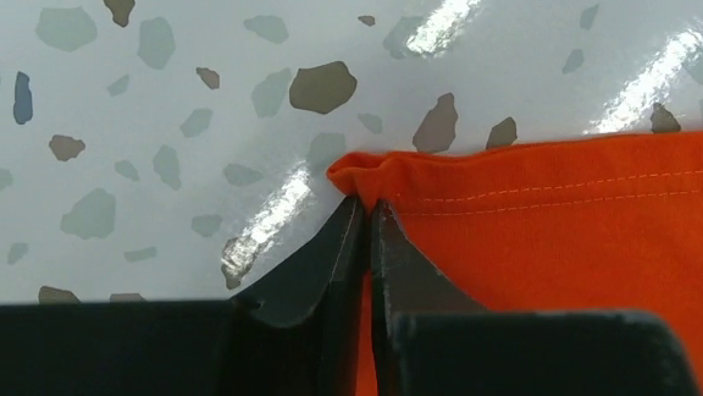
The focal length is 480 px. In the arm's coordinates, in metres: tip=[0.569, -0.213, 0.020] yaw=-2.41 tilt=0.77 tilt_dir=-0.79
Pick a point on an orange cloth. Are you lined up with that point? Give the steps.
Orange cloth: pixel (657, 223)
Going straight down, the gripper lands at: (369, 204)
Offset right in the image ~ 0.094 m
Offset up in the image ~ -0.006 m
Image right, in the arm's axes = (cos(yaw), sin(yaw)) = (cos(-2.41), sin(-2.41)) = (-0.744, -0.668)
Image up, in the arm's axes = (-sin(yaw), cos(yaw)) = (0.668, -0.744)
Move = offset right * image right + offset up * image up = 0.094 * (-0.744, -0.668) + (-0.006) * (0.668, -0.744) = (-0.074, -0.058) m
New position = tip + move = (0.569, -0.213) + (-0.074, -0.058) = (0.495, -0.271) m
Distance to move = sqrt((-0.074)**2 + (-0.058)**2) = 0.094 m
Lined up (within 0.02 m)? 0.094 >= 0.02, so no
